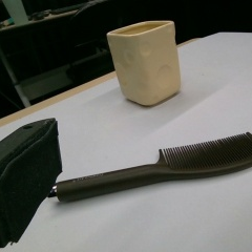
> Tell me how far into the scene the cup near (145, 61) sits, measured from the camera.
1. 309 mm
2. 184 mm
1
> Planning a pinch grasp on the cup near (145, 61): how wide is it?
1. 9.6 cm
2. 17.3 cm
1
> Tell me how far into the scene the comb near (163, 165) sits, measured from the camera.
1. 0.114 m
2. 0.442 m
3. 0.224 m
3
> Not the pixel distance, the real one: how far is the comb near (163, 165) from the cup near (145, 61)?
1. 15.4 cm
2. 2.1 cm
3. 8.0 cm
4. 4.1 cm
1
